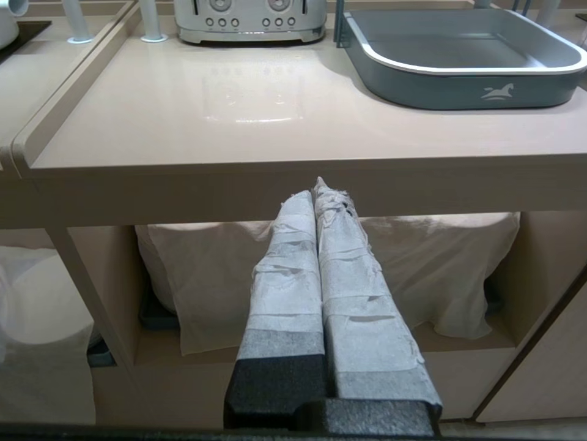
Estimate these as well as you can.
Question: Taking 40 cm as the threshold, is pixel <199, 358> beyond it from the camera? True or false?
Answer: True

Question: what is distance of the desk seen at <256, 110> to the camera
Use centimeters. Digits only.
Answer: 57.5

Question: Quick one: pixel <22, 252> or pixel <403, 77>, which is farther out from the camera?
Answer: pixel <22, 252>

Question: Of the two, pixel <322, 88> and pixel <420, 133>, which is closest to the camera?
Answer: pixel <420, 133>

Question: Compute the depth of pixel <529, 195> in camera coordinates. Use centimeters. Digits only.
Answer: 54.7

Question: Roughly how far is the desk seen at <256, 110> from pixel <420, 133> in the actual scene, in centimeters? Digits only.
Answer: 23.5

